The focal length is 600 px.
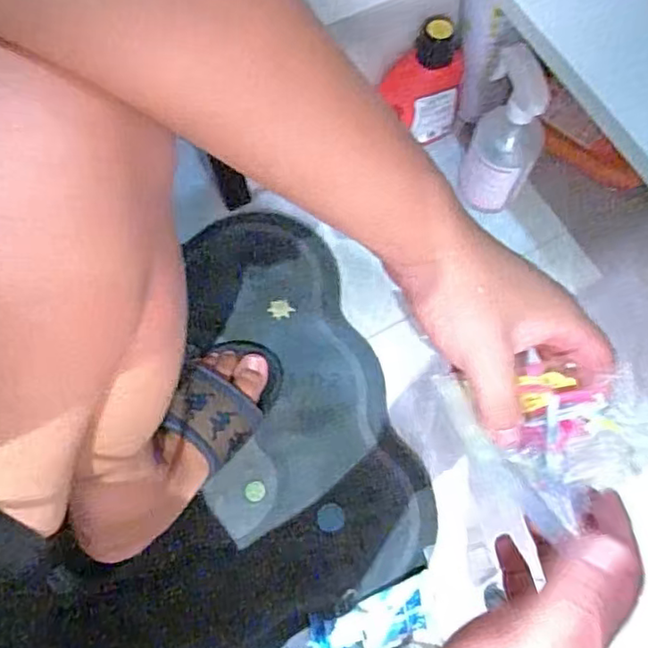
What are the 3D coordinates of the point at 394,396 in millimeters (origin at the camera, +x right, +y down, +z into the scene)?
(82, 84, 686)

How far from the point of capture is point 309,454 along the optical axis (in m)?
0.68

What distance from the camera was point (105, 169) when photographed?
10.00 inches

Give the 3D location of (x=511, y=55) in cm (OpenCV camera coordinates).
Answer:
(18.8, -26.8, 59.7)

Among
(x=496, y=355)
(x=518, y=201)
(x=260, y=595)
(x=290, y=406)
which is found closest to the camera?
(x=496, y=355)

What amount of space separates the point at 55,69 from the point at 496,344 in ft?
0.78

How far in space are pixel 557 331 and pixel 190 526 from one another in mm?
464

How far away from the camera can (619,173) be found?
0.73 metres

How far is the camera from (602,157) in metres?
0.73

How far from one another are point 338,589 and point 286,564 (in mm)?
60

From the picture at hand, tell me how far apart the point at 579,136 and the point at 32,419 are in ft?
2.24

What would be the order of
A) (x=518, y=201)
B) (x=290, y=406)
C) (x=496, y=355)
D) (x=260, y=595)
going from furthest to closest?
(x=518, y=201) > (x=290, y=406) > (x=260, y=595) > (x=496, y=355)

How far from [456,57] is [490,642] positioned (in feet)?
1.93

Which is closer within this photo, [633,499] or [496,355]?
[496,355]

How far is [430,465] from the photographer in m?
0.66

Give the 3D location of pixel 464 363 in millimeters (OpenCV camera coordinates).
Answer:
(76, 21, 321)

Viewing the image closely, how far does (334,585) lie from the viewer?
624 millimetres

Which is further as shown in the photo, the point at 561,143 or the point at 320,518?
the point at 561,143

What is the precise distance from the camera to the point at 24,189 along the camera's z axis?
247 millimetres

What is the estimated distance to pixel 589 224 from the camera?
30.23 inches

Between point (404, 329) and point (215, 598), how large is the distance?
14.25 inches

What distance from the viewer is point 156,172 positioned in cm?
27.8

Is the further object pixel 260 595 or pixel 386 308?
pixel 386 308
